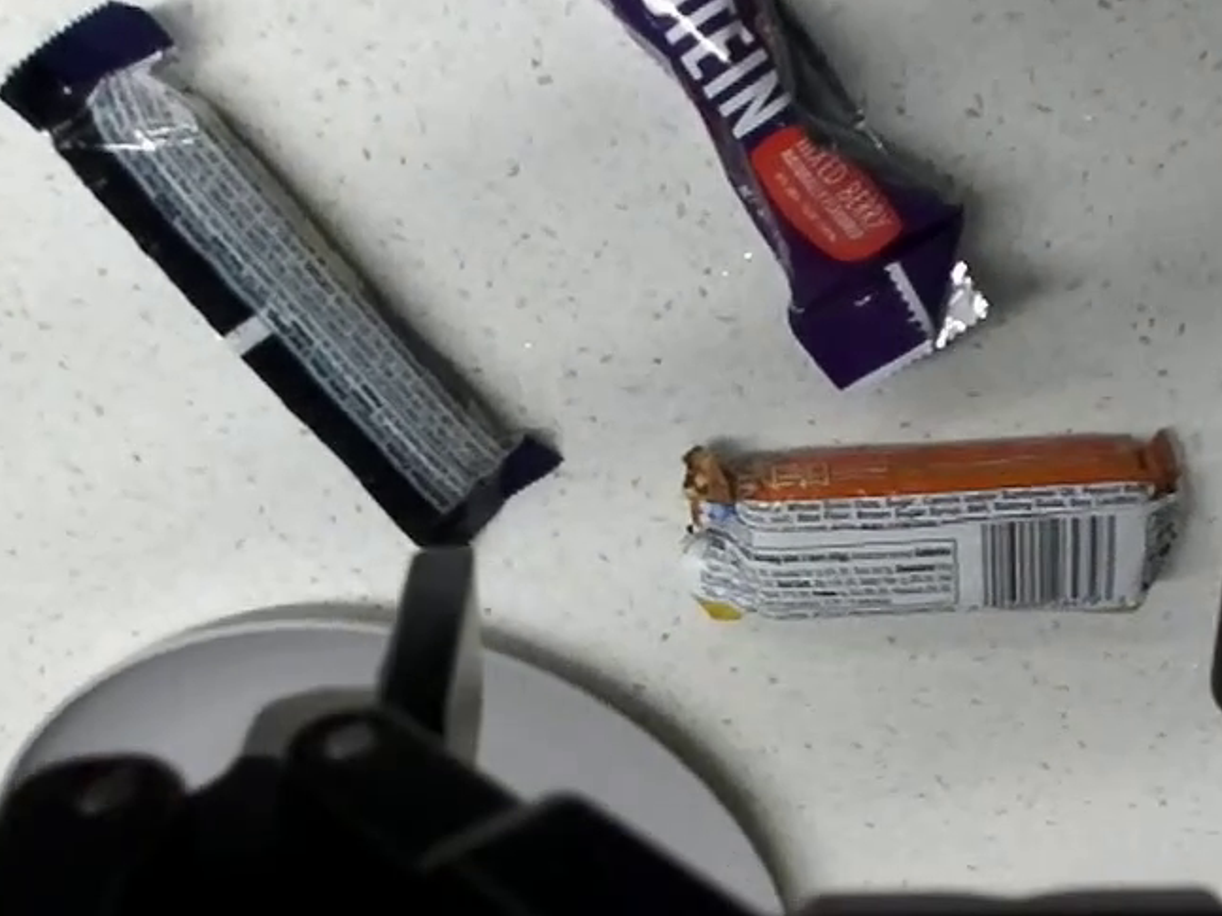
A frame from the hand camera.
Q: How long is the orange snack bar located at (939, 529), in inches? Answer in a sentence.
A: The object referred to as the orange snack bar located at (939, 529) is roughly 4.8 inches long.
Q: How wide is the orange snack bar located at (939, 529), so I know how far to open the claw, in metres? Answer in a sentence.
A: To grasp the orange snack bar located at (939, 529), the gripper must open about 0.042 metres.
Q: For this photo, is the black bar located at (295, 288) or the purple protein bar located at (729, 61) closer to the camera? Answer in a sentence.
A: Of the two, the black bar located at (295, 288) and the purple protein bar located at (729, 61), the one nearest the camera is the purple protein bar.
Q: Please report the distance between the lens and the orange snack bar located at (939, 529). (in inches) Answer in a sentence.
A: The orange snack bar located at (939, 529) appears at a camera distance of 13.3 inches.
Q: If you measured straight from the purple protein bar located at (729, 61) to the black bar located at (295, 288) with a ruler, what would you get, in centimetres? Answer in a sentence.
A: The purple protein bar located at (729, 61) and the black bar located at (295, 288) are 12.0 centimetres apart.
